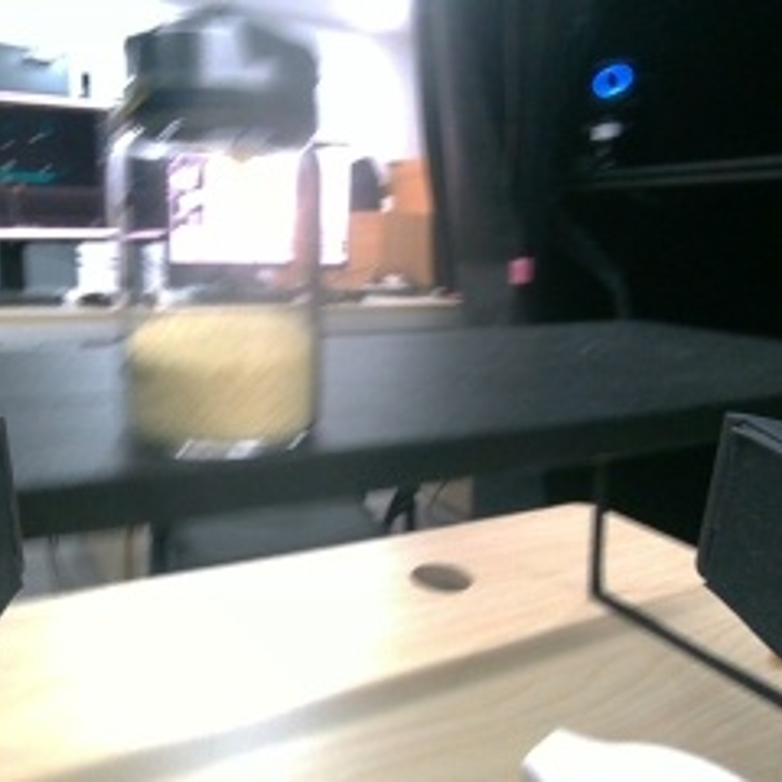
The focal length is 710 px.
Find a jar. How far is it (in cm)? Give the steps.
Location: (213, 167)
Edges: (120, 237), (318, 229)
Span in the image = sqrt((318 - 120)^2 + (237 - 229)^2) = 198 px
Real span: about 5.2 cm
Depth = focal length * real span / span in the image = 710 * 5.2 / 198 = 18.6 cm
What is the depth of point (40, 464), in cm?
17.8
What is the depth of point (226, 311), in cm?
18.2
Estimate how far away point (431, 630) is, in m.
0.506
